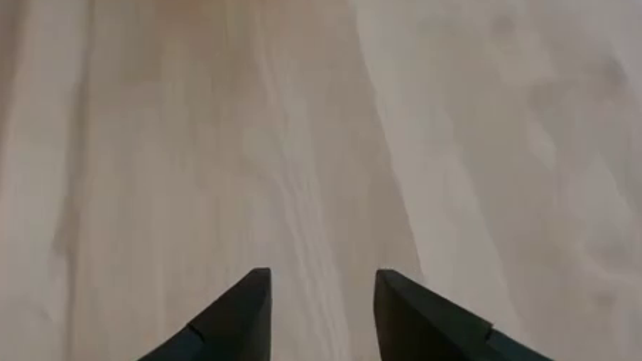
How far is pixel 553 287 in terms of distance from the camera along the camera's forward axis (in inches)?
10.44

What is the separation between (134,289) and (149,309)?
0.014m

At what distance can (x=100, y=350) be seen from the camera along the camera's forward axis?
0.714ft

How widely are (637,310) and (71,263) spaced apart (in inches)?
12.29

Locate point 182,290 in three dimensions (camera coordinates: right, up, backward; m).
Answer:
(-0.074, -0.059, -0.238)

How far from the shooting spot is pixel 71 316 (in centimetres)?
22.4

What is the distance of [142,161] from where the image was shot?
0.898 ft

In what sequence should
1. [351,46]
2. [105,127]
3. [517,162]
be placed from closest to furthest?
[105,127] → [517,162] → [351,46]

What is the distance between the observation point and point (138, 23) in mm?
325

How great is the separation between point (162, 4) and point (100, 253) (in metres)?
0.194

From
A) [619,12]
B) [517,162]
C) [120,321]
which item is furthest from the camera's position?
[619,12]

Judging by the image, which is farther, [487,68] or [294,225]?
[487,68]

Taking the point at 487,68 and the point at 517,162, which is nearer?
the point at 517,162

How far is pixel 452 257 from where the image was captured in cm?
26.7

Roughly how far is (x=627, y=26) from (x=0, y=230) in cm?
46.4

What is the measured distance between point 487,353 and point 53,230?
0.250m

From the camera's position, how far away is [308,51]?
33.1cm

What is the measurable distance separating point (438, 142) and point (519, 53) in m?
0.109

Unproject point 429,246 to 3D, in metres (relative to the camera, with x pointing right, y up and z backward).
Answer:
(0.062, -0.038, -0.269)

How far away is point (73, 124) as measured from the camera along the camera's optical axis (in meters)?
0.280

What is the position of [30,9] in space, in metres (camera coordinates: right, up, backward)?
(-0.211, 0.124, -0.321)

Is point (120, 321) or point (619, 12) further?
point (619, 12)

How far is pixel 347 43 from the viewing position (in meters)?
0.339
